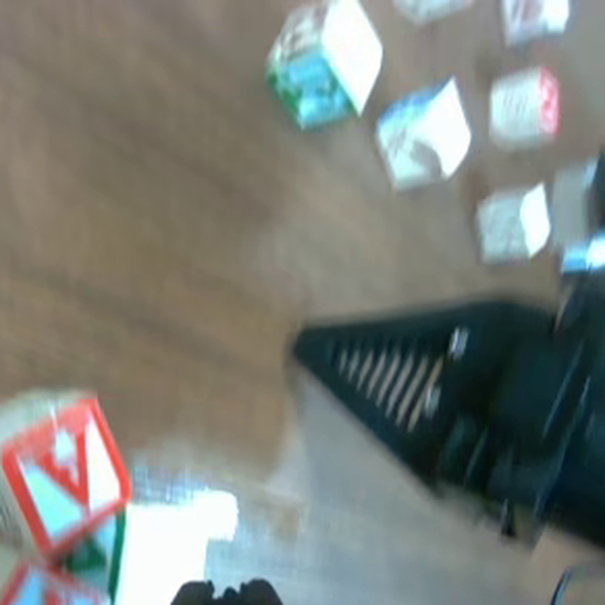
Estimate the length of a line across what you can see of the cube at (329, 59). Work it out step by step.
True size ≈ 4.4 cm
Endpoints: (268, 80), (379, 44)
Size in the image = √((379 − 268)² + (80 − 44)²) = 117 px
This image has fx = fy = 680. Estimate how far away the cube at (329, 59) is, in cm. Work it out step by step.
Depth = focal length × true size ÷ size in the image = 680 × 4.4 ÷ 117 = 25.6 cm
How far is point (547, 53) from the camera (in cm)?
48.2
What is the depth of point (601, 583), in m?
0.559
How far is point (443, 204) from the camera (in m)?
0.362
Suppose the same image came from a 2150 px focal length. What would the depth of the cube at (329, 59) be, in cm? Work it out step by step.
Depth = focal length × true size ÷ size in the image = 2150 × 4.4 ÷ 117 = 80.9 cm
